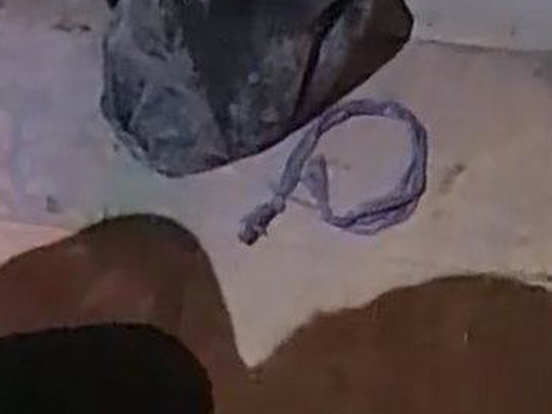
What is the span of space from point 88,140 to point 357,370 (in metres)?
0.413

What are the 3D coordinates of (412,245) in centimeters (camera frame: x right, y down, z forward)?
(14.7, 4.1, 117.0)

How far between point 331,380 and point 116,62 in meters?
0.402

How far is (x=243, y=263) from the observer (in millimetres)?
1153

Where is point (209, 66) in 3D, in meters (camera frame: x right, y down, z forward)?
(-0.069, -0.146, 1.143)

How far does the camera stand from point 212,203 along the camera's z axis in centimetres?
119.0

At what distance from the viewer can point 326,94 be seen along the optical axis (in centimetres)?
127.6

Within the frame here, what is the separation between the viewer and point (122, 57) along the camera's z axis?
1.163 meters

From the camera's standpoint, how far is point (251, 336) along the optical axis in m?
1.116

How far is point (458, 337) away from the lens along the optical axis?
1.093m

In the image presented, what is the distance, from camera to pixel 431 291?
112.8cm

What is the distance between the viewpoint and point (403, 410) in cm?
106.2

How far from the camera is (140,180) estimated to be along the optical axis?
123.1cm

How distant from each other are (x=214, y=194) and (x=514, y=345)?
0.356m

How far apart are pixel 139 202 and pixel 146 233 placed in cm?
4.3

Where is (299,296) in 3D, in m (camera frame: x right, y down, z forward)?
(0.025, 0.090, 1.133)

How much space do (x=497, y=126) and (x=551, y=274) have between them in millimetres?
198
